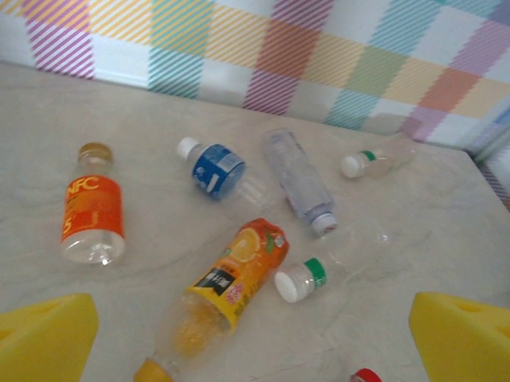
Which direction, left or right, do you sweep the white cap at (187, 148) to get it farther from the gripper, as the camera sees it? Left
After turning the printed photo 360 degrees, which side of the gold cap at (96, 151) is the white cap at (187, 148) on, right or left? Right
